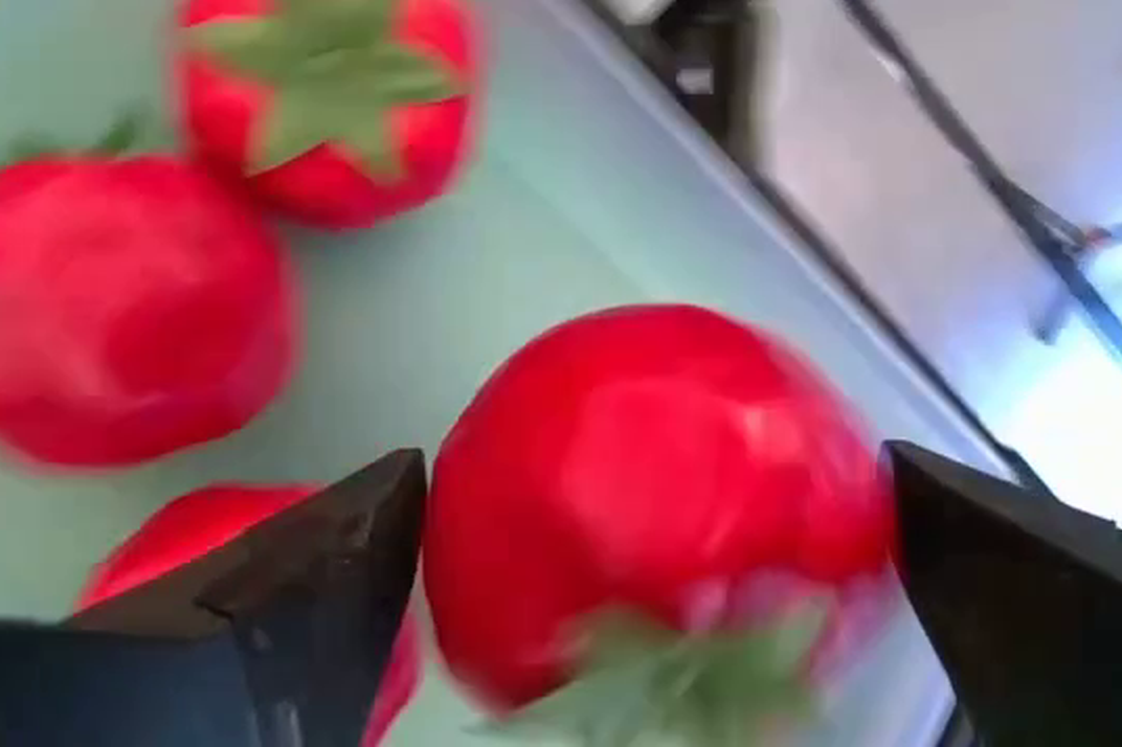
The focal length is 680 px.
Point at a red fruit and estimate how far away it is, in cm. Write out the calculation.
Location: (99, 285)
Edge pixels: (100, 160), (100, 463)
Span in the image = 463 - 160 = 303 px
Actual span ≈ 5.6 cm
Depth = focal length * actual span / span in the image = 680 * 5.6 / 303 = 12.6 cm
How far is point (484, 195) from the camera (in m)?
0.21
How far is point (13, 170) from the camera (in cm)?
11.7
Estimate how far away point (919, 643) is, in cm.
19.2
